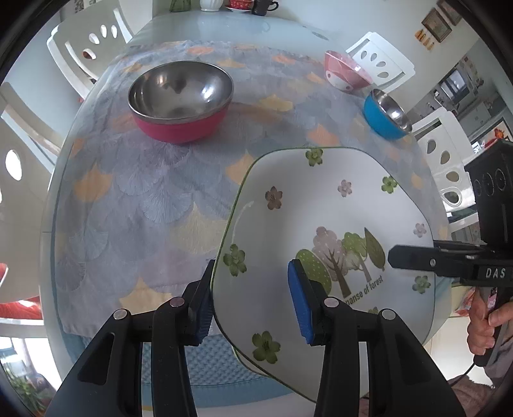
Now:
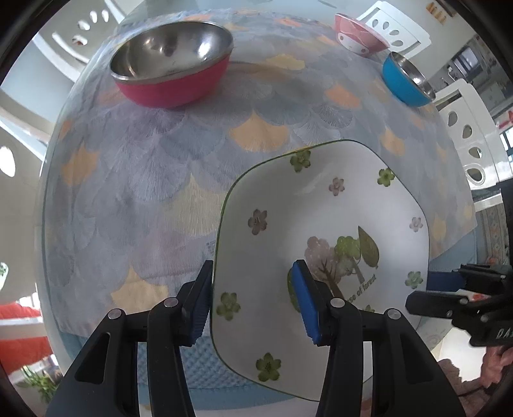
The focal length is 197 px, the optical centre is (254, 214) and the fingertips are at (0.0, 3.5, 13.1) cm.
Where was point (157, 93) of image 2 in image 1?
[168, 132]
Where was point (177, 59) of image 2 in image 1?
[184, 96]
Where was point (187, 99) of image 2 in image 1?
[191, 138]
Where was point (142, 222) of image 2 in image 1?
[151, 240]
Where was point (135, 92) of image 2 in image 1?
[149, 128]
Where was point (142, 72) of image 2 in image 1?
[154, 107]
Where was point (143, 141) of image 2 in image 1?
[153, 170]
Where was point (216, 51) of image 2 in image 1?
[219, 96]
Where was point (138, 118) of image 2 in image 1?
[148, 149]
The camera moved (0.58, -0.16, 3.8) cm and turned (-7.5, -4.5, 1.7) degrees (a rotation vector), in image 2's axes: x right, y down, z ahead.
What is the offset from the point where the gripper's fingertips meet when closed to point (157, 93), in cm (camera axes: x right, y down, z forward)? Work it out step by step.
Match in image 1: (168, 132)
Lens distortion: too large to triangulate
Depth by eye ≈ 11.9 cm
Right of the camera ≈ -7.5 cm
Down from the camera ≈ -9.4 cm
Offset = (right, down, depth) - fingertips = (-7.5, -9.4, 11.9) - (0.0, 3.5, 13.1) = (-7.5, -12.9, -1.2) cm
Between the fingers? no
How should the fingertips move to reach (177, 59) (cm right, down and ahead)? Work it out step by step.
Match in image 1: (184, 96)
Lens distortion: too large to triangulate
Depth by eye ≈ 15.7 cm
Right of the camera ≈ -8.5 cm
Down from the camera ≈ -17.2 cm
Offset = (right, down, depth) - fingertips = (-8.5, -17.2, 15.7) - (0.0, 3.5, 13.1) = (-8.5, -20.7, 2.6) cm
Between the fingers? no
